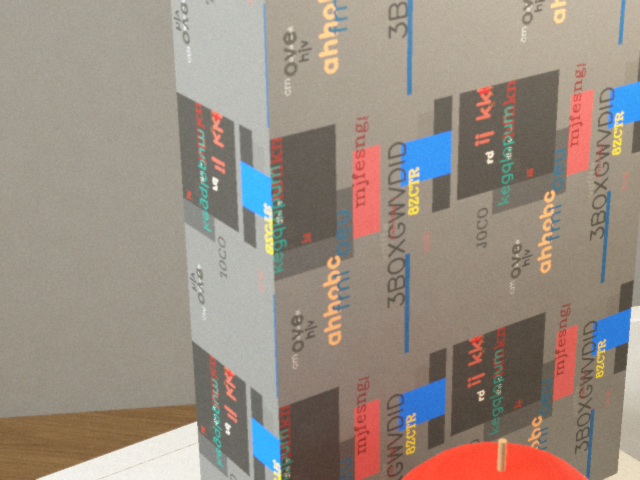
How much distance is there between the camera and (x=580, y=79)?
18.36 inches

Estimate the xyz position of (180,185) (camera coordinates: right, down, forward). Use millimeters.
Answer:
(-309, -121, 3065)

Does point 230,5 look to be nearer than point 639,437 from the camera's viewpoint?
Yes

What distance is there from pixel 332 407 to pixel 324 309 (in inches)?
1.45

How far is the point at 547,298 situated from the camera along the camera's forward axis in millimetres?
494

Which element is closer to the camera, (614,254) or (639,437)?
(614,254)

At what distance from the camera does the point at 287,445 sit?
0.446 m

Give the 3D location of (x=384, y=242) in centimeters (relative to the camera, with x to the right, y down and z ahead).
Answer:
(2.1, 0.1, 44.0)

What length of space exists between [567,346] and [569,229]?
1.89 inches

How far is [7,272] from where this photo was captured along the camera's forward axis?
10.187 feet

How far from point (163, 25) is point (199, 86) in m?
2.534

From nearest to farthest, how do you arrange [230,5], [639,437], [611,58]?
[230,5]
[611,58]
[639,437]

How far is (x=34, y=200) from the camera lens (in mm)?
3042

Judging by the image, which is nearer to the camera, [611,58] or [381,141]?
[381,141]

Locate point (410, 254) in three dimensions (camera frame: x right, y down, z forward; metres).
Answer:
(0.029, 0.005, 0.449)

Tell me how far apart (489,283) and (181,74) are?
128 mm

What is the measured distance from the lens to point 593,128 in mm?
478

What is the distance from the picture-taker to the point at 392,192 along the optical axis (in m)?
0.435

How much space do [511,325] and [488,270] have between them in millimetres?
27

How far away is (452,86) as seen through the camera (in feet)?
1.426

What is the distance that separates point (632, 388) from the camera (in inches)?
27.24

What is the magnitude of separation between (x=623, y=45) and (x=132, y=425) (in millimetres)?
2838

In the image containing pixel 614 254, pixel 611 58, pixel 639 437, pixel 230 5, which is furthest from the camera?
pixel 639 437
